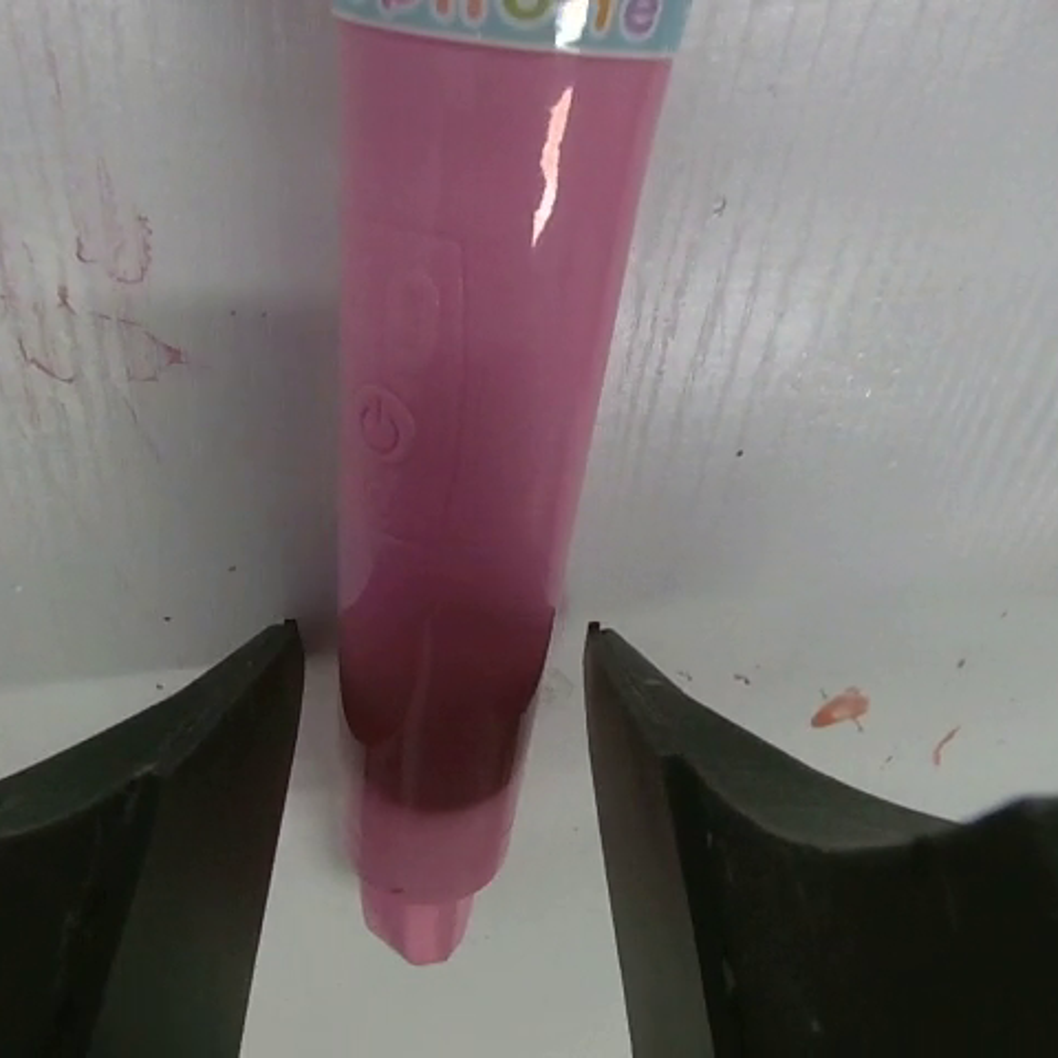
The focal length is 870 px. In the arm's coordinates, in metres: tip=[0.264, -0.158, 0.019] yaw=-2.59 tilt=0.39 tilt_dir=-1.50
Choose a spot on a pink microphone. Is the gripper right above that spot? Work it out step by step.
Pink microphone: pixel (497, 115)
Going straight down, the gripper lands at: (442, 648)
Gap right in the image ≈ 0.004 m
Gap up in the image ≈ 0.086 m
Image right, in the arm's axes = (cos(yaw), sin(yaw)) = (cos(-2.59), sin(-2.59)) = (-0.852, -0.524)
Image up, in the arm's axes = (-sin(yaw), cos(yaw)) = (0.524, -0.852)
Move = gap right · image right + gap up · image up = 0.004 · (-0.852, -0.524) + 0.086 · (0.524, -0.852) = (0.042, -0.075) m
New position = tip + move = (0.264, -0.158) + (0.042, -0.075) = (0.306, -0.233) m
Distance to move = √(0.042² + (-0.075)²) = 0.086 m
Lined up (within 0.02 m)? 0.086 ≥ 0.02, so no
